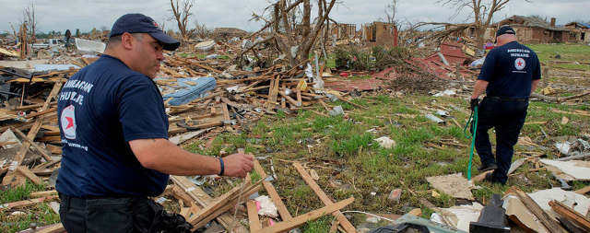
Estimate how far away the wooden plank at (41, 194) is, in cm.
423.0
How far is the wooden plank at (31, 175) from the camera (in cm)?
463.5
